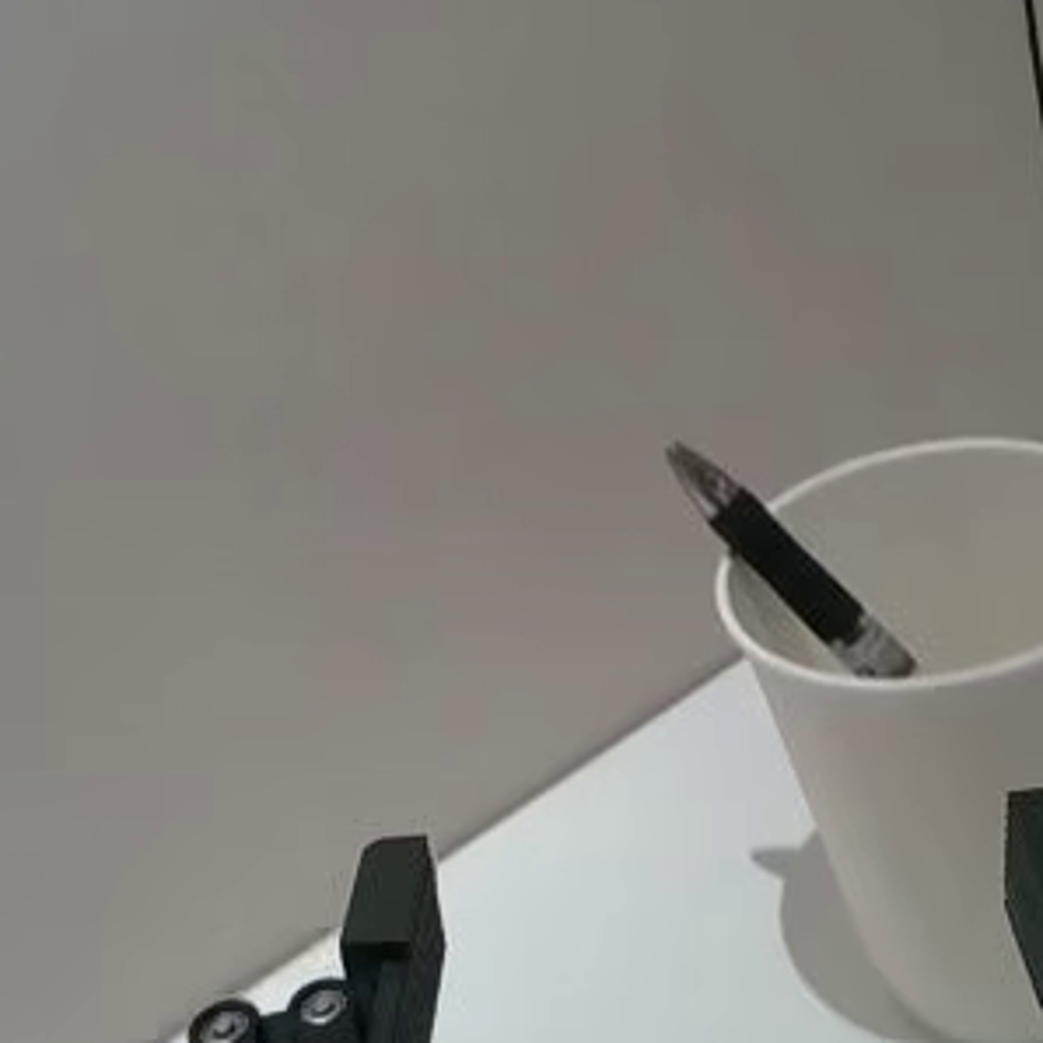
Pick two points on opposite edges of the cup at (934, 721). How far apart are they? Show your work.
Real size ≈ 13.2 cm
Edges: (934, 442), (934, 1030)
Apparent size = 1030 - 442 = 588 px
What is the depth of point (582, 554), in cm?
42.0
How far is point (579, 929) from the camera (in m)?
0.371
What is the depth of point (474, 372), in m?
0.386
